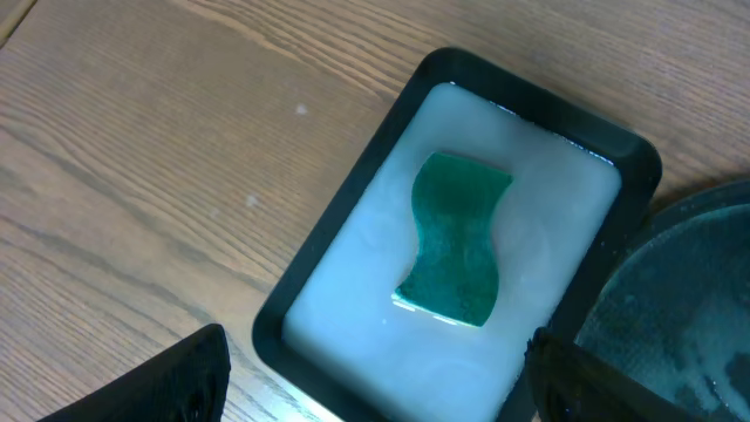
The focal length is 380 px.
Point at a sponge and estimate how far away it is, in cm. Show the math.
Pixel: (455, 238)
Edges: (442, 318), (468, 159)
Apparent span = sqrt((468 - 442)^2 + (318 - 159)^2) = 161 px
Real span: about 11.5 cm
Depth = focal length * real span / apparent span = 380 * 11.5 / 161 = 27.1 cm
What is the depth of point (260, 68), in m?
0.35
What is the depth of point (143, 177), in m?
0.34
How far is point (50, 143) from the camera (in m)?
0.35
